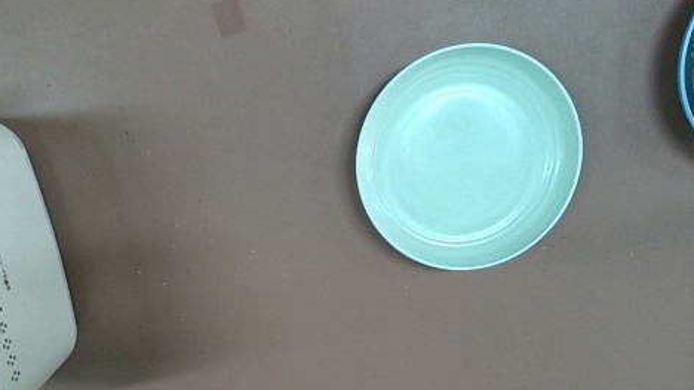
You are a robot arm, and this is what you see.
the plate at (470, 153) measured width ... 19.9cm.
the plate at (470, 153) camera distance ... 52.1cm.
